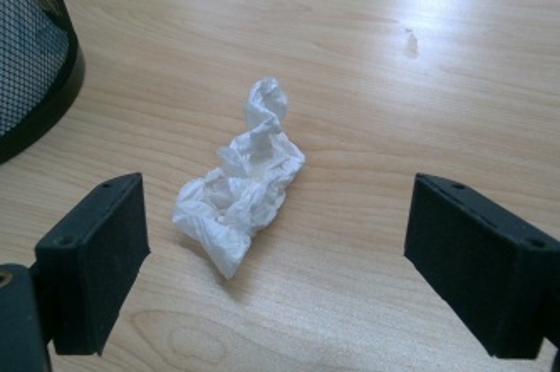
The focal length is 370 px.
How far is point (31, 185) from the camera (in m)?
0.209
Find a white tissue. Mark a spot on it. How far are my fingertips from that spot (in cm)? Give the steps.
Where the fingertips would meet: at (273, 195), depth ≈ 11.2 cm
White tissue: at (228, 203), depth ≈ 17.8 cm
Ahead = object depth - fingertip depth = 17.8 - 11.2 = 6.6 cm
Right of the fingertips ≈ -1.6 cm
Down from the fingertips ≈ 0.8 cm
Total distance = √(ahead² + right² + down²) = √(6.6² + (-1.6)² + 0.8²) = 6.8 cm
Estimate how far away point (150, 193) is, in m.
0.201
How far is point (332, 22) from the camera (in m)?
0.300
